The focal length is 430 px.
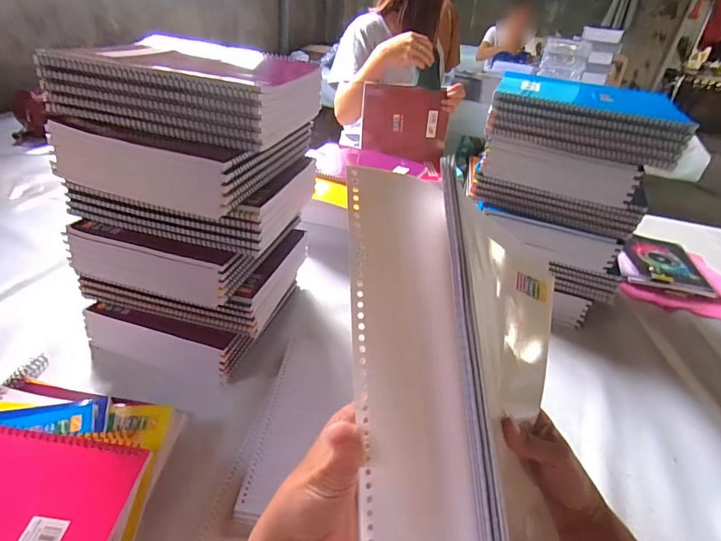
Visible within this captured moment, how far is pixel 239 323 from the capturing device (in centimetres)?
53.7

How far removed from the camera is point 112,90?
17.82 inches

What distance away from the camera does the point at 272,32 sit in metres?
2.57

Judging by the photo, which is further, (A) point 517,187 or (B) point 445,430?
(A) point 517,187

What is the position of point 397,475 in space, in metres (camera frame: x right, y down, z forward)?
(0.020, 0.108, 0.223)

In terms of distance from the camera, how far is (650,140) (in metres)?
0.53

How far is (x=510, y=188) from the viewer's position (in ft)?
2.14

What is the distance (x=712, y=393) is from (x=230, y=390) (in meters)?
0.68

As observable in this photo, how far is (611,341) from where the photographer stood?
690 millimetres

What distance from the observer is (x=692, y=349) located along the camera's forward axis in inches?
26.97

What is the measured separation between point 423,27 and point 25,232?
108.4 cm

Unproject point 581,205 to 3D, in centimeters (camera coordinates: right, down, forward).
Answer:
(31.9, -9.3, 61.6)

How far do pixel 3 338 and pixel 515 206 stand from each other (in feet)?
2.48

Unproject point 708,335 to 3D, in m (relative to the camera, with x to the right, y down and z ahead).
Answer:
(0.591, 0.110, 0.721)

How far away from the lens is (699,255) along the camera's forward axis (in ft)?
3.08

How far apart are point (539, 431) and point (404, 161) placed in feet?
3.12

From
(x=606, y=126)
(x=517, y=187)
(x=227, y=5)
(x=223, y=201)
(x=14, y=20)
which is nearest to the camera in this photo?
(x=223, y=201)

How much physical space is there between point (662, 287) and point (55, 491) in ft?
3.19

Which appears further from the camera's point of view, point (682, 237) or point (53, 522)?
point (682, 237)

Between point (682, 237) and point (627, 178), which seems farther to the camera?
point (682, 237)

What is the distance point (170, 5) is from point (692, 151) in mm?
2342

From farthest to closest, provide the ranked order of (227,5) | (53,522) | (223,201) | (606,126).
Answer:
(227,5), (606,126), (223,201), (53,522)

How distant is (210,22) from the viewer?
6.774 ft
